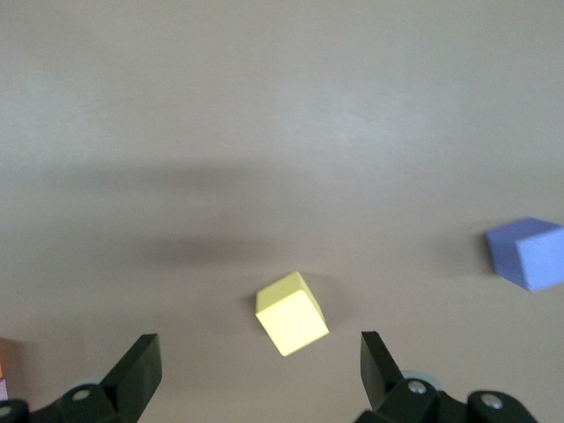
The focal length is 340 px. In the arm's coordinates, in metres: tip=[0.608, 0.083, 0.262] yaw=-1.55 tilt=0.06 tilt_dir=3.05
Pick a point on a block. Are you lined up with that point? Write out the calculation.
Block: pixel (288, 310)
Going straight down, the gripper lands at: (274, 224)
Gap right in the picture ≈ 0.016 m
Gap up in the picture ≈ -0.084 m
Picture right, in the arm's axes = (cos(yaw), sin(yaw)) = (cos(-1.55), sin(-1.55)) = (0.021, -1.000)
Picture up, in the arm's axes = (-sin(yaw), cos(yaw)) = (1.000, 0.021)
Move = gap right · picture right + gap up · picture up = 0.016 · (0.021, -1.000) + (-0.084) · (1.000, 0.021) = (-0.084, -0.018) m
Target = tip + move = (0.608, 0.083) + (-0.084, -0.018) = (0.524, 0.065) m
Distance to move = √((-0.084)² + (-0.018)²) = 0.086 m
Lined up (within 0.02 m)? 0.086 ≥ 0.02, so no
